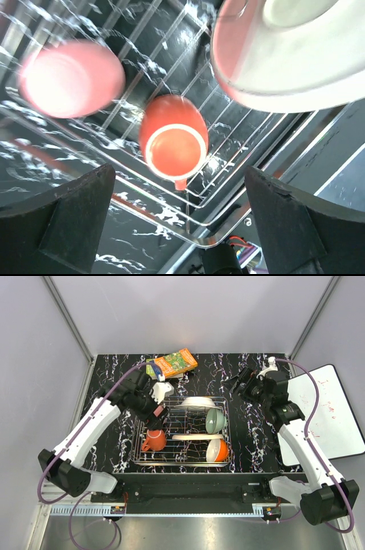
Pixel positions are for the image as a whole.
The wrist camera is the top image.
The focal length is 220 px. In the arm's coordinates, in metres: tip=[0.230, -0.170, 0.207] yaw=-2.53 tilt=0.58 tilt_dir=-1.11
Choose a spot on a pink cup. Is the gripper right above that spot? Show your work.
Pink cup: at (71, 77)
Going straight down, the gripper lands at: (174, 140)
Gap right in the picture ≈ -0.082 m
Gap up in the picture ≈ 0.056 m
Picture right, in the arm's axes = (cos(yaw), sin(yaw)) = (cos(-2.53), sin(-2.53)) = (-0.819, -0.574)
Picture up, in the arm's axes = (-sin(yaw), cos(yaw)) = (0.574, -0.819)
Move = gap right × picture right + gap up × picture up = -0.082 × (-0.819, -0.574) + 0.056 × (0.574, -0.819) = (0.099, 0.001) m
Target = tip + move = (0.230, -0.170) + (0.099, 0.001) = (0.329, -0.169) m
Distance to move = √(0.099² + 0.001²) = 0.099 m
Lined up (within 0.02 m)? 0.099 ≥ 0.02, so no
